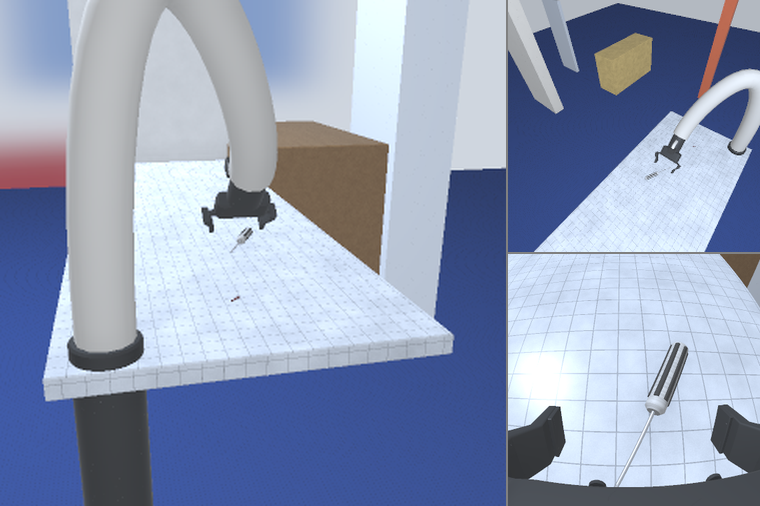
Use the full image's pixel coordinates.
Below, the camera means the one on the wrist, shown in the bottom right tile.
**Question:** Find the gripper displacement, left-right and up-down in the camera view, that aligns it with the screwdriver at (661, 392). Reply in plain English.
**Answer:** The in-plane displacement between the gripper axis and the screwdriver at (661, 392) amounts to 19 millimetres to the right and 4 millimetres up.

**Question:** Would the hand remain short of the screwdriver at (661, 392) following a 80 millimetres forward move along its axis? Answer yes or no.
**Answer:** No.

